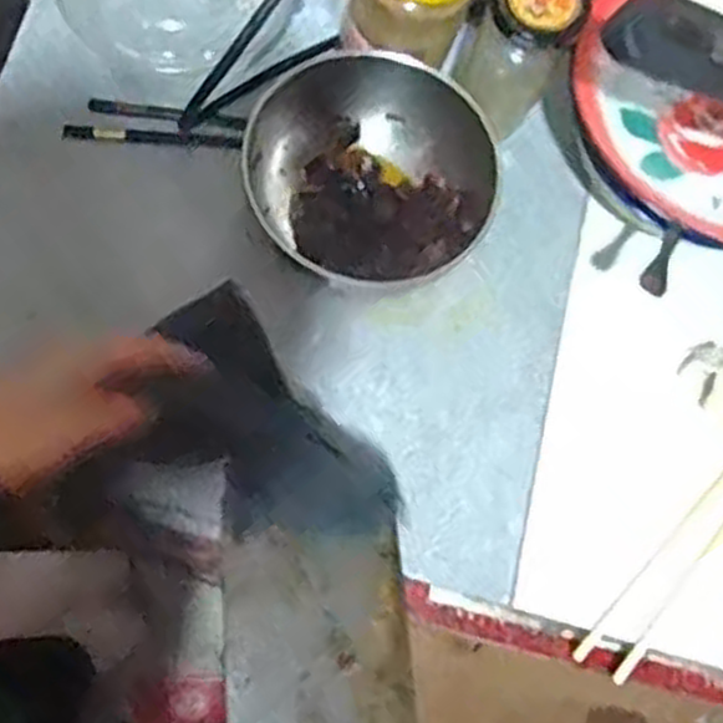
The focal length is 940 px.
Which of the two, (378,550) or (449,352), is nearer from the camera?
(378,550)

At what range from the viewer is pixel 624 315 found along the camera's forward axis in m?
0.62

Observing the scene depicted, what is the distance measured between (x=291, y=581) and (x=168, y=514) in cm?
10.7

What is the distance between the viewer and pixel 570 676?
124.0 cm

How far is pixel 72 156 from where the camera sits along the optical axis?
583 millimetres

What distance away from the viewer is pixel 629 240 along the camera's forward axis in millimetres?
639

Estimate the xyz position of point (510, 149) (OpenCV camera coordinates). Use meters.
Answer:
(0.093, -0.137, 0.628)

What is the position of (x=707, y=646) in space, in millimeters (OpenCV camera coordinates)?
(195, 164, 583)

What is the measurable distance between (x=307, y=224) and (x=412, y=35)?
0.12 meters

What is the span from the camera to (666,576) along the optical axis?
1.926 ft

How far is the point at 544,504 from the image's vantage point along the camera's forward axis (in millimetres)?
595

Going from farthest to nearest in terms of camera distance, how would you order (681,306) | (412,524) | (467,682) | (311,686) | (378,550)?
(467,682) → (681,306) → (412,524) → (378,550) → (311,686)

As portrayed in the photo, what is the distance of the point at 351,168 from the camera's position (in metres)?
0.59

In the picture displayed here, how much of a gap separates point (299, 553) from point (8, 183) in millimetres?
307

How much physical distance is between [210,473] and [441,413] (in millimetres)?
144

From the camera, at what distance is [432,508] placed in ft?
1.85

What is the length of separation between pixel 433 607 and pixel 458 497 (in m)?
0.07

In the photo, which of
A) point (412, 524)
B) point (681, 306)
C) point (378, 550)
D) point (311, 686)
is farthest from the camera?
point (681, 306)

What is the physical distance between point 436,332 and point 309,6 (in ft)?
0.82

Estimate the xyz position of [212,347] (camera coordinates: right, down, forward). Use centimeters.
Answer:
(-8.7, -0.8, 53.5)

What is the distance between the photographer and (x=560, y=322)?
2.007 ft

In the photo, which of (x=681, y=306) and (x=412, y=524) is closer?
(x=412, y=524)

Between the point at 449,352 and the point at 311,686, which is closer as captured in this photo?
the point at 311,686
